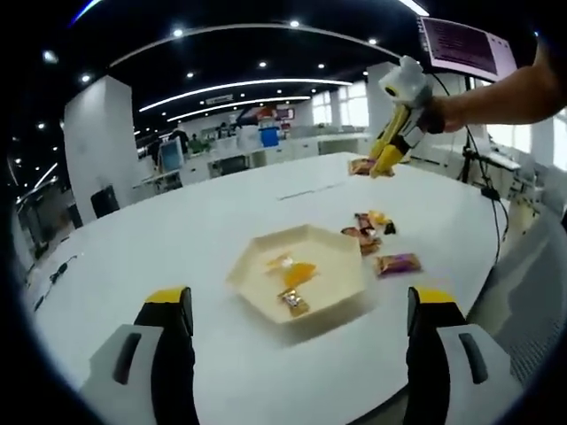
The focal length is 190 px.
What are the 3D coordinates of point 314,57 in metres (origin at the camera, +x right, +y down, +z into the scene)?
(0.430, -3.737, 3.455)

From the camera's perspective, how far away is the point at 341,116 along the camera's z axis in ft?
17.88

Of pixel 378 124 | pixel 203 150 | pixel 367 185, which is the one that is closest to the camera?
pixel 367 185

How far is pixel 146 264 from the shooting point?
336mm

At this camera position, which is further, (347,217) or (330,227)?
(347,217)

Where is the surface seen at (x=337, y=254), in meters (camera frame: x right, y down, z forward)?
(0.073, 0.080, 0.326)

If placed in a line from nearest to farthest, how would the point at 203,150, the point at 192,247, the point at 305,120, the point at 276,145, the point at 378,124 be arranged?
the point at 192,247, the point at 276,145, the point at 378,124, the point at 203,150, the point at 305,120

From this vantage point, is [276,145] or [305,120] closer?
[276,145]

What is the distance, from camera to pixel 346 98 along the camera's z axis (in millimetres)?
5093

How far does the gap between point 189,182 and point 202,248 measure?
6.934 ft

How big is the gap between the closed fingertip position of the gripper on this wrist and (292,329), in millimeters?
130

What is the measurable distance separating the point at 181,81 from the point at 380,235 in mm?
5200

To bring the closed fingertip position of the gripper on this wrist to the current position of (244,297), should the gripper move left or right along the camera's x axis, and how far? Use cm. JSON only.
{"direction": "left", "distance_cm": 6.9}

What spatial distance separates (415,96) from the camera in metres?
0.21

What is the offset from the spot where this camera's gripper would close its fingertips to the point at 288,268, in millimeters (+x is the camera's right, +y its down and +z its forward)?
(-10, 38, 150)

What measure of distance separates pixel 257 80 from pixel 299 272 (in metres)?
5.64

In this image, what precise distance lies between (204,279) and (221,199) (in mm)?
446

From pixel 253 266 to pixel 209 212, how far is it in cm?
36.4

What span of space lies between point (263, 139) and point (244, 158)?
930 mm

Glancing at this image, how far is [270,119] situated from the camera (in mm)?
5513

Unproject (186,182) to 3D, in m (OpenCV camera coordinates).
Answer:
(-1.410, -0.352, 2.086)

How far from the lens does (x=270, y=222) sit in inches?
18.84

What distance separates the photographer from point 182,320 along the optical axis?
0.217ft

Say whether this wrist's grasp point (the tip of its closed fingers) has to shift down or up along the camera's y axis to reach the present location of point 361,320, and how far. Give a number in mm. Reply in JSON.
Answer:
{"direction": "down", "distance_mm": 93}

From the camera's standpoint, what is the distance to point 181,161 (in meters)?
1.95

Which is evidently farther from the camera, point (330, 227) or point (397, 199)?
point (397, 199)

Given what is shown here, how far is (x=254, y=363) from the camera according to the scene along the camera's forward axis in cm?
16.0
